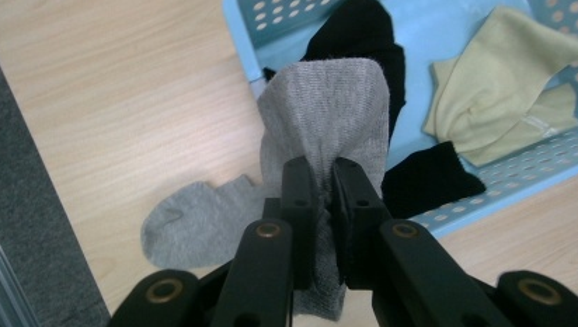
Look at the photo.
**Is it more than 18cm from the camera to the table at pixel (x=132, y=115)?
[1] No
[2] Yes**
[2] Yes

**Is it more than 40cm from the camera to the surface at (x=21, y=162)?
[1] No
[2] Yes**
[2] Yes

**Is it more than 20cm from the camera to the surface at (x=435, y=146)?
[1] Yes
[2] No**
[1] Yes

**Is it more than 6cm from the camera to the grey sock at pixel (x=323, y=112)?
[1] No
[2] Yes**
[2] Yes

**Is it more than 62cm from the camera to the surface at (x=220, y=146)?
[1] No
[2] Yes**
[1] No

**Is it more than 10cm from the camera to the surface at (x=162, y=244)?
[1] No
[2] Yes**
[2] Yes

